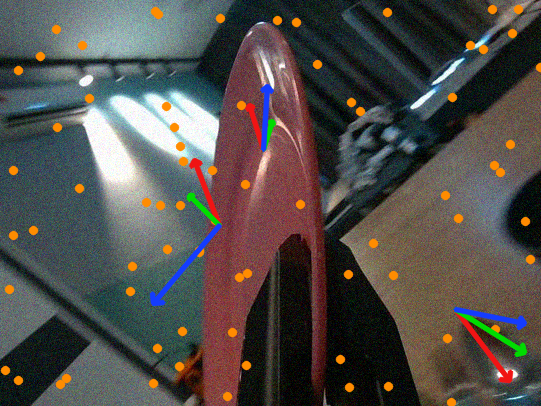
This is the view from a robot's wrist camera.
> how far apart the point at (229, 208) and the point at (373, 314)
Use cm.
Around 15.6 cm.
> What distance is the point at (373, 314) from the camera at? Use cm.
Close to 7.1 cm.
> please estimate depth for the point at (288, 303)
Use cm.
Around 7.3 cm.
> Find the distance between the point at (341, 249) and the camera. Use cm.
I'd say 8.8 cm.
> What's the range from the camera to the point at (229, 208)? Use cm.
It's roughly 21.8 cm from the lens.
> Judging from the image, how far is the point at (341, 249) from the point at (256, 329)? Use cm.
They're about 3.1 cm apart.
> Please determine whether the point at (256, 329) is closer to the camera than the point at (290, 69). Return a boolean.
true
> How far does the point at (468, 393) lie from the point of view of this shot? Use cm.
25.2 cm or so.
